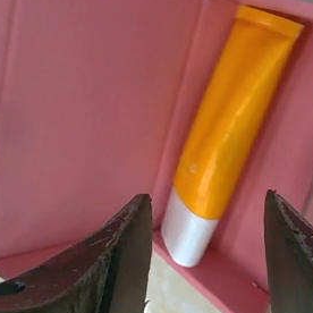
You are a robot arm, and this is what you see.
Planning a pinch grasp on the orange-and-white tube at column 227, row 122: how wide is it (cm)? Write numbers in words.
three centimetres
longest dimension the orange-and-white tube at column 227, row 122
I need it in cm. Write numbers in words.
twelve centimetres
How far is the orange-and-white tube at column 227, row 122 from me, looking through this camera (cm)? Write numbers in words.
nineteen centimetres
